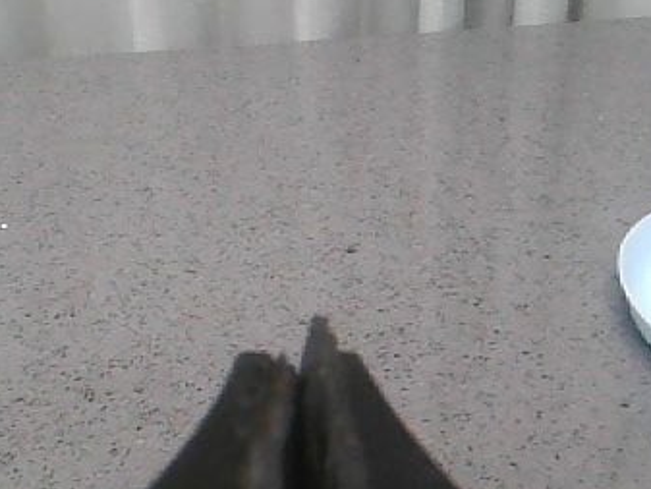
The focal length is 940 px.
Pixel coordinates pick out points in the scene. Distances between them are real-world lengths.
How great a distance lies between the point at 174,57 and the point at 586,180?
360 mm

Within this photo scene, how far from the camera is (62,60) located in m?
0.750

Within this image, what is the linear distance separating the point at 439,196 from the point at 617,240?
99 millimetres

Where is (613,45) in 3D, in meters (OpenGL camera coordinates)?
(0.229, 0.159, -0.757)

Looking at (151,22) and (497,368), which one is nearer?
(497,368)

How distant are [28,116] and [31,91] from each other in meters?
0.052

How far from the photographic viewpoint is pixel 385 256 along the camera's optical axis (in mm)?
478

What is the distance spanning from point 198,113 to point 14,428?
1.056ft

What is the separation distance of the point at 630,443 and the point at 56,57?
57.2 centimetres

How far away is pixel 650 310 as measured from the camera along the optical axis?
423 mm

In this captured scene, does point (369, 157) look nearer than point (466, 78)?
Yes

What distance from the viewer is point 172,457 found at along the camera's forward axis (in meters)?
0.363

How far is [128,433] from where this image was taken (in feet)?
1.206

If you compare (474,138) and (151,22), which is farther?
(151,22)

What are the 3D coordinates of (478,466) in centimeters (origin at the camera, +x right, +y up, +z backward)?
(5.5, -8.0, -35.0)

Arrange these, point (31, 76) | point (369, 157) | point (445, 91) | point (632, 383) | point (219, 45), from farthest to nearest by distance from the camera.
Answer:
point (219, 45) > point (31, 76) > point (445, 91) > point (369, 157) > point (632, 383)

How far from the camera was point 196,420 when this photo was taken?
1.251 feet

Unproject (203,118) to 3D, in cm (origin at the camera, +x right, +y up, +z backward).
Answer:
(-8.3, 8.6, -64.0)

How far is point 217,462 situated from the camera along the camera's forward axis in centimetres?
9.0

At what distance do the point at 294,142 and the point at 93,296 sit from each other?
7.83 inches

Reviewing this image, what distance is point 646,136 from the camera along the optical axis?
0.603m

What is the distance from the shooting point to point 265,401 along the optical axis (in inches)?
4.10

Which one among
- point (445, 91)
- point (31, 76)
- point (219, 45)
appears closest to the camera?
point (445, 91)
